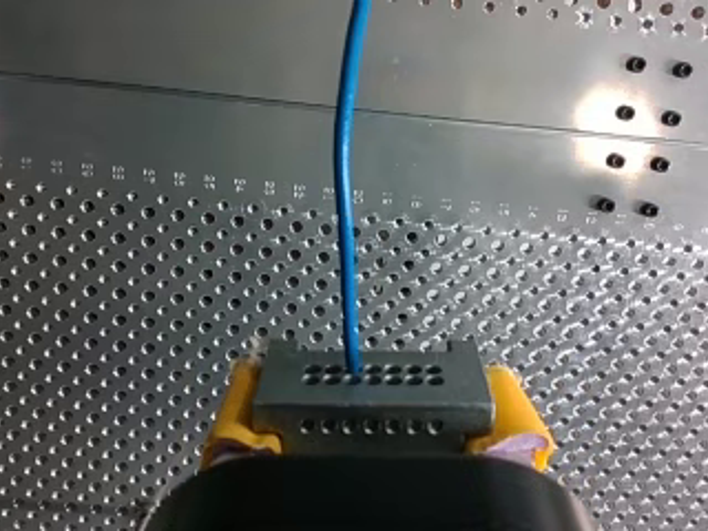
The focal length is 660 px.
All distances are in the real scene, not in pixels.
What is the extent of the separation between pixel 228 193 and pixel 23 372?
205 mm

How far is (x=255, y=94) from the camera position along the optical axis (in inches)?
17.00

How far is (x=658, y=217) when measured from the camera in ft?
1.48

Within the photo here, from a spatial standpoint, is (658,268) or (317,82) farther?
(658,268)

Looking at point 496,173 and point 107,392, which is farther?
point 107,392

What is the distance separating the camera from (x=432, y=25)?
41.9cm

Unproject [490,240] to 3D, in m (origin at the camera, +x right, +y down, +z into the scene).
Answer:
(0.094, -0.017, 0.457)

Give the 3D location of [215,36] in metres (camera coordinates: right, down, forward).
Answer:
(-0.086, -0.143, 0.423)

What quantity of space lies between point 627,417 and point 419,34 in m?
0.32

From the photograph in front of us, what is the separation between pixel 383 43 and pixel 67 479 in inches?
15.60

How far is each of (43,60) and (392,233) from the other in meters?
0.25

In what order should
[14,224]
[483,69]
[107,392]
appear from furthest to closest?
[107,392] > [14,224] > [483,69]

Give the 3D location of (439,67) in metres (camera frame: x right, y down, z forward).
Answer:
(0.054, -0.126, 0.426)

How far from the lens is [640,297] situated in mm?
468

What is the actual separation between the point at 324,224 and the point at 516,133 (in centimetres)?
14.1

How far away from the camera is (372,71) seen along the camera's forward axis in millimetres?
428

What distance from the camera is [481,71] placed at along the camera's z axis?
427mm

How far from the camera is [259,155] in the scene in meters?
0.44

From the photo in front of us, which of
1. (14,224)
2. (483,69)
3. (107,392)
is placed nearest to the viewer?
(483,69)

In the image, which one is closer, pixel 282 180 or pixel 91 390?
pixel 282 180

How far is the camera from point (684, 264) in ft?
1.51

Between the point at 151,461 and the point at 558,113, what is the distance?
1.267 feet

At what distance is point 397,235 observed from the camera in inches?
18.00
